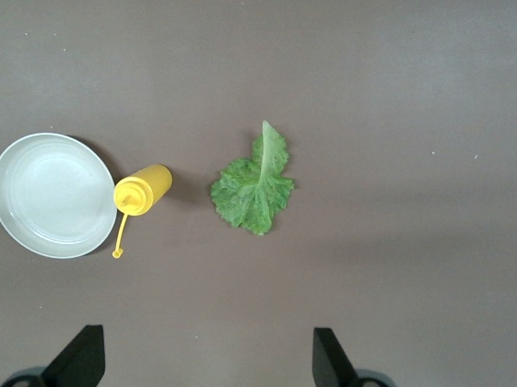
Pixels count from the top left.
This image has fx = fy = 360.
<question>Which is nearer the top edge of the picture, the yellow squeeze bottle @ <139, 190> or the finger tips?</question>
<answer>the yellow squeeze bottle @ <139, 190></answer>
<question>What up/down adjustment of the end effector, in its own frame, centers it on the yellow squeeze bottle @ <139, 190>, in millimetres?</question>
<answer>49 millimetres up</answer>
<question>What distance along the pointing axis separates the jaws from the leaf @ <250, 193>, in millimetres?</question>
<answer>380 millimetres</answer>
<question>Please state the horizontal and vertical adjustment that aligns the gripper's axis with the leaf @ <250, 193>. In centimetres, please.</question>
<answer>3.7 centimetres to the right and 3.5 centimetres up</answer>
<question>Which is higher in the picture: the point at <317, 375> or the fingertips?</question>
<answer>the fingertips</answer>
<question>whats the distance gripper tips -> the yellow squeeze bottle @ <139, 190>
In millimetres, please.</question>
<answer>277 millimetres</answer>
